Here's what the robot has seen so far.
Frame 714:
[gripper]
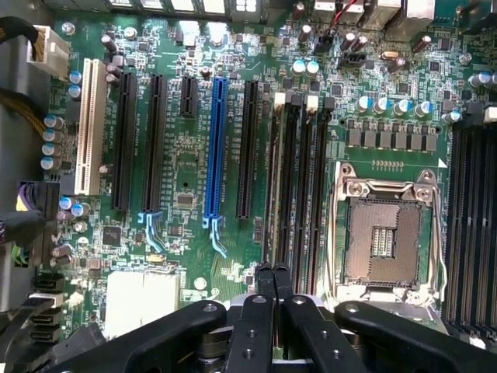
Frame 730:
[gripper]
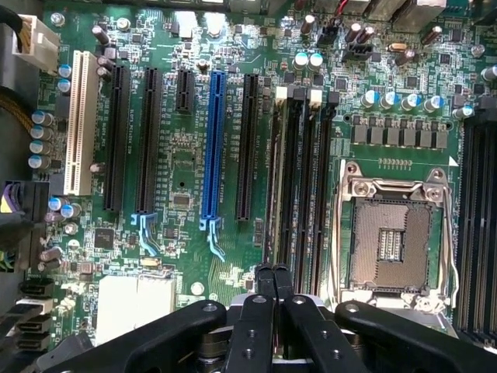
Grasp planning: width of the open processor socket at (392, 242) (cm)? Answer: 7.6 cm
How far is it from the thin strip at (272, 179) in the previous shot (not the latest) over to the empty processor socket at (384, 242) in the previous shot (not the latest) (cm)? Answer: 8.7 cm
